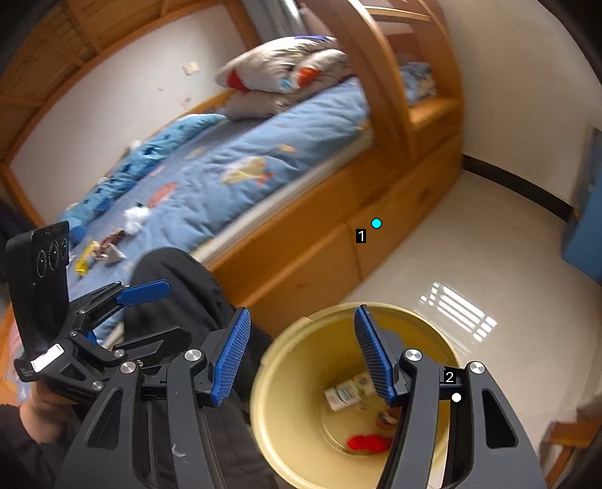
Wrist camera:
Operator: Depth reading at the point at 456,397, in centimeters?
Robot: 6.0
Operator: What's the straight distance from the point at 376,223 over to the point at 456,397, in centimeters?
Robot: 53.5
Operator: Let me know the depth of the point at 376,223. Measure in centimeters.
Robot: 56.2
